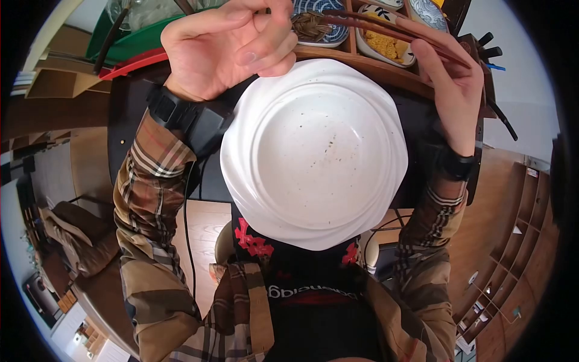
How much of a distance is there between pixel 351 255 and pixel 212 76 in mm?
445

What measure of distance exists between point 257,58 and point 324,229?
0.191m

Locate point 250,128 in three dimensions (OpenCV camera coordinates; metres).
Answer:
(-0.032, -0.052, 0.181)

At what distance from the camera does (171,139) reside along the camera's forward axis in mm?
160

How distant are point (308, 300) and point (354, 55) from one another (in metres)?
0.346

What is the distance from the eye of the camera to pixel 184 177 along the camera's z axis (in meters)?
0.216

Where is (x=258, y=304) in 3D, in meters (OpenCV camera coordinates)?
(-0.031, 0.168, 0.209)

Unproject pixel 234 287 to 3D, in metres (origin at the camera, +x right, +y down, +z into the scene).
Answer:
(-0.075, 0.169, 0.253)

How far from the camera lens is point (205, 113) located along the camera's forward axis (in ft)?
0.505

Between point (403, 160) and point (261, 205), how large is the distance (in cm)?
18.2

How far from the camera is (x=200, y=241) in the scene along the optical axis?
3.617 feet

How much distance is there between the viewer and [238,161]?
18.9cm

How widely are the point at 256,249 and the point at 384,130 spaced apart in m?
0.331

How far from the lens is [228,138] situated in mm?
182

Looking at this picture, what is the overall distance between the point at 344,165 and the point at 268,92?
13.0cm

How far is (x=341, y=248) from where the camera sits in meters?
0.389

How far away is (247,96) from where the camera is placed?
0.558 ft

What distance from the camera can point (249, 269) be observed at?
306 mm
